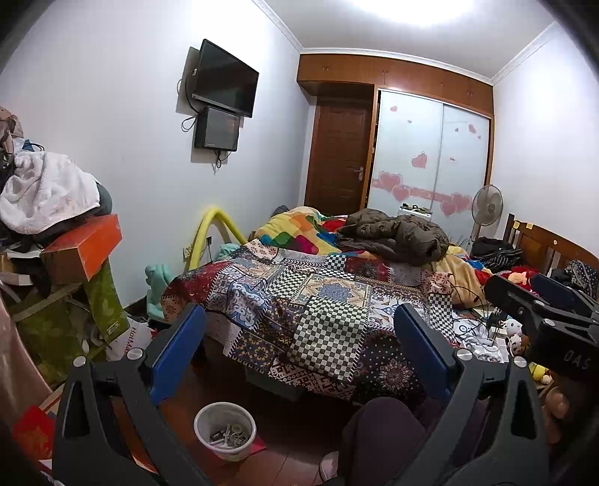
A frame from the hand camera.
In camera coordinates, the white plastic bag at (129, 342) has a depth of 72.9 cm.
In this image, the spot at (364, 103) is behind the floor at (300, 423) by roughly 209.3 cm.
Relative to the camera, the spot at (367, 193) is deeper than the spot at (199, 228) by 103.6 cm.
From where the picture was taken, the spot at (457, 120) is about 196.0 cm away.
